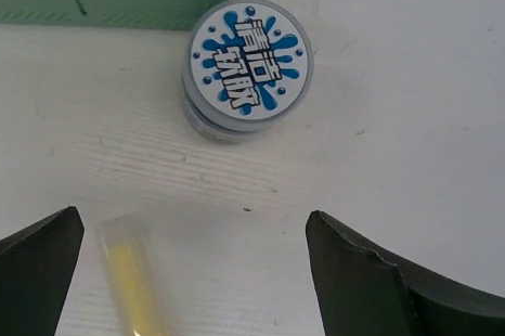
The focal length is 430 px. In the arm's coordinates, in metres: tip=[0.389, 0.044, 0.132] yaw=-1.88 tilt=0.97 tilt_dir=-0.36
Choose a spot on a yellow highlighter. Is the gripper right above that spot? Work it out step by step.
Yellow highlighter: pixel (142, 324)
Where the gripper would land: (185, 216)
Error right in the image ~ -0.024 m
Error up in the image ~ -0.062 m
Image right, in the arm's axes = (cos(yaw), sin(yaw)) = (cos(-1.88), sin(-1.88)) = (-0.304, -0.953)
Image up, in the arm's axes = (-sin(yaw), cos(yaw)) = (0.953, -0.304)
Move = error right * image right + error up * image up = -0.024 * (-0.304, -0.953) + (-0.062) * (0.953, -0.304) = (-0.052, 0.042) m
New position = tip + move = (0.389, 0.044) + (-0.052, 0.042) = (0.337, 0.086) m
Length of the move = sqrt((-0.052)**2 + 0.042**2) = 0.067 m
Lined up (within 0.02 m)? 0.067 >= 0.02, so no
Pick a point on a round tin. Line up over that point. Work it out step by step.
Round tin: pixel (248, 68)
Where the gripper would land: (185, 216)
Error right in the image ~ 0.027 m
Error up in the image ~ 0.071 m
Image right, in the arm's axes = (cos(yaw), sin(yaw)) = (cos(-1.88), sin(-1.88)) = (-0.304, -0.953)
Image up, in the arm's axes = (-sin(yaw), cos(yaw)) = (0.953, -0.304)
Move = error right * image right + error up * image up = 0.027 * (-0.304, -0.953) + 0.071 * (0.953, -0.304) = (0.059, -0.047) m
New position = tip + move = (0.389, 0.044) + (0.059, -0.047) = (0.448, -0.003) m
Length of the move = sqrt(0.059**2 + (-0.047)**2) = 0.075 m
Lined up to begin with (within 0.02 m)? 0.075 >= 0.02, so no
